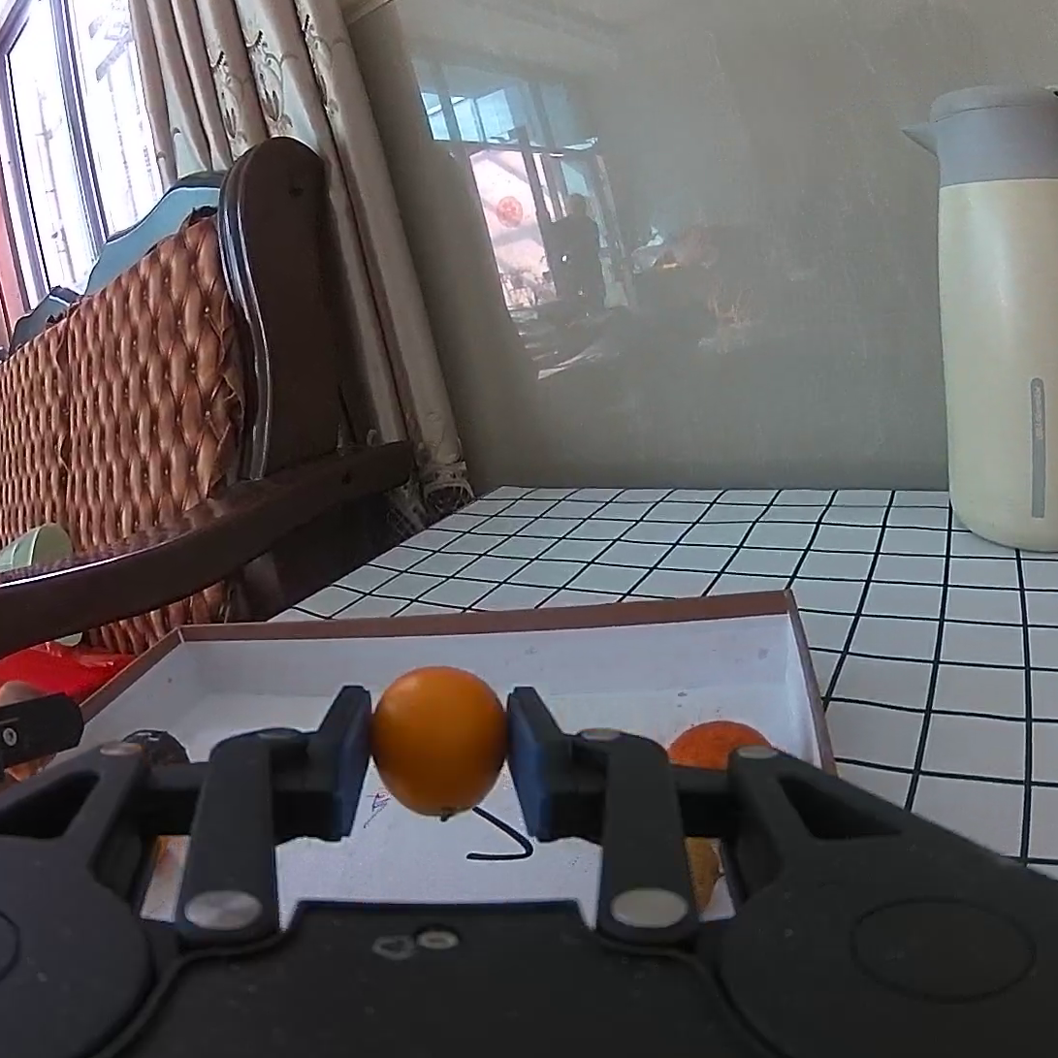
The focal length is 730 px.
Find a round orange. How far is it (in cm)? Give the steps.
Pixel: (437, 724)
Edges: (438, 666), (438, 815)
Size in pixels = 815 - 666 = 149 px
Physical size ≈ 2.7 cm
Distance = focal length × physical size / size in pixels = 730 × 2.7 / 149 = 13.2 cm
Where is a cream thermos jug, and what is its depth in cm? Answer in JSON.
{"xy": [1036, 366], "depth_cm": 28.5}
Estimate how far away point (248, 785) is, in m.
0.080
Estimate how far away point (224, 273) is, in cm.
64.8
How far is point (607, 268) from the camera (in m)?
0.588
